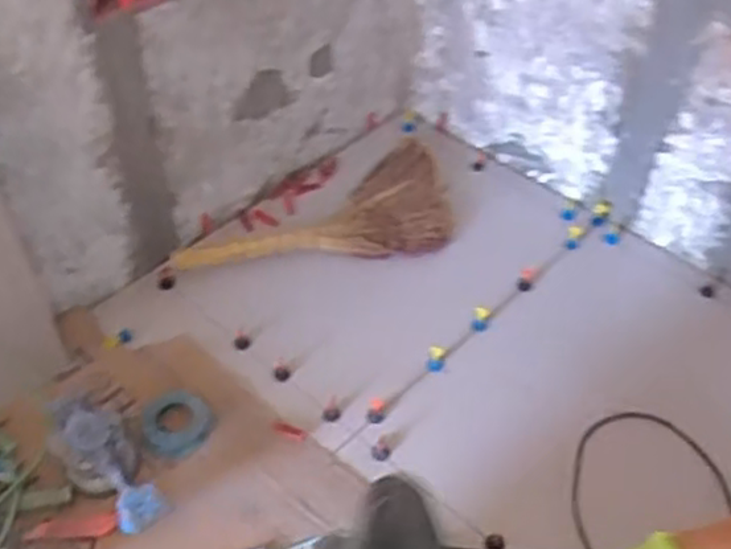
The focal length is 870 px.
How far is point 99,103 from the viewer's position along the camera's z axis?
1466mm

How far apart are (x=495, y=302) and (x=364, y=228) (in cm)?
32.1

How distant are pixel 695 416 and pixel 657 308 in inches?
10.53

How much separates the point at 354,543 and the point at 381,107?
1880mm

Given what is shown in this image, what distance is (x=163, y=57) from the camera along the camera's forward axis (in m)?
1.518

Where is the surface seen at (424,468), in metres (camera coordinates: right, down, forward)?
(0.104, 0.342, 1.505)

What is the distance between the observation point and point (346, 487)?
4.837 ft

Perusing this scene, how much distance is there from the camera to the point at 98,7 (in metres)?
1.355

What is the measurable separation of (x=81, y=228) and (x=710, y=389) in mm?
1215

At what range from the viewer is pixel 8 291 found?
1460 mm

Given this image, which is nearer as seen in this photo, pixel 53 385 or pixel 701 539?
pixel 701 539

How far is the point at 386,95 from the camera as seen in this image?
6.903 feet

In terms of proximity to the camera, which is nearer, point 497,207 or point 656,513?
point 656,513

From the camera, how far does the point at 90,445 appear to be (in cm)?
137.2

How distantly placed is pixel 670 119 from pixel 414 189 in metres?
0.546

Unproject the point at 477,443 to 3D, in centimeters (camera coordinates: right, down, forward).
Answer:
(20.2, 30.7, 155.7)

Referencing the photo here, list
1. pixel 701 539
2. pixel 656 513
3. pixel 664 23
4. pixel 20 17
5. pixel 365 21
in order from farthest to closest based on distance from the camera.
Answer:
pixel 365 21 → pixel 664 23 → pixel 656 513 → pixel 20 17 → pixel 701 539

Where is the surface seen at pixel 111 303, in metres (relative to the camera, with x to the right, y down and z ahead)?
(-0.500, 0.059, 1.682)

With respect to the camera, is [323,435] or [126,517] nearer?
[126,517]

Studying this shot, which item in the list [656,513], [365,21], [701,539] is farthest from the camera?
[365,21]

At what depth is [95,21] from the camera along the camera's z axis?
136.2 centimetres

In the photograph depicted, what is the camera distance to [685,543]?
1.374 ft

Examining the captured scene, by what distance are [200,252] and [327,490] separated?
0.578m
